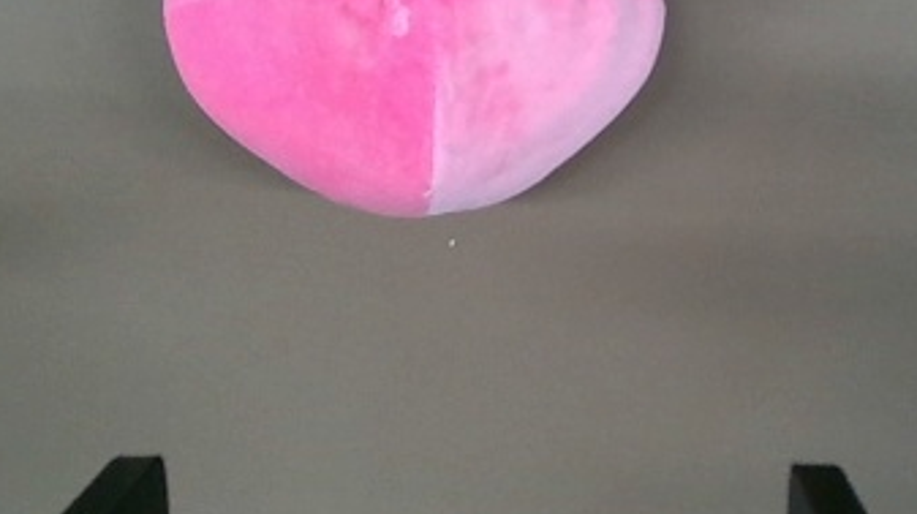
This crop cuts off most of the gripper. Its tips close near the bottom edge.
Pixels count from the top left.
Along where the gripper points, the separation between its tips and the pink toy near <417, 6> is 0.176m.
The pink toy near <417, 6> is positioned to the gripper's left.
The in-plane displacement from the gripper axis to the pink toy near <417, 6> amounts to 0.032m to the left and 0.071m up.
